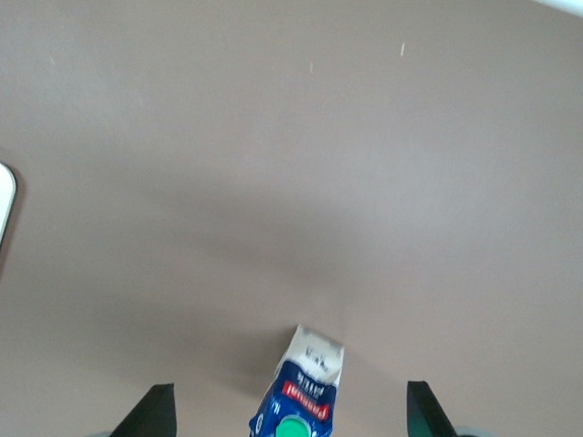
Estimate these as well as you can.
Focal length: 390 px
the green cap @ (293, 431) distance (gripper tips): 26 cm
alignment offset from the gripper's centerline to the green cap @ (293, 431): left 1 cm, then down 15 cm
